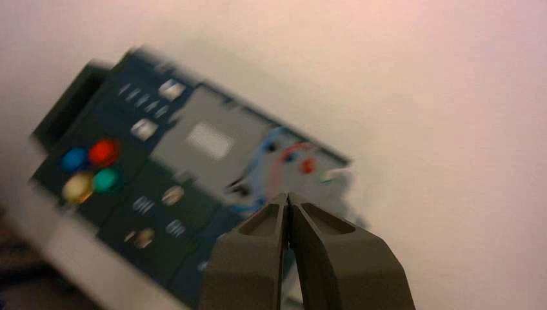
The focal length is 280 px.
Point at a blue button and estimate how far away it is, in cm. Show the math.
Position in the image: (75, 158)
Opposite edges: (62, 159), (86, 159)
Size in pixels = 86 - 62 = 24 px
Physical size ≈ 2.7 cm
Depth = focal length * physical size / size in pixels = 280 * 2.7 / 24 = 31.5 cm
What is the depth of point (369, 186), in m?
0.372
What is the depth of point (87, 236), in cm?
38.5
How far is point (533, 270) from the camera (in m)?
0.330
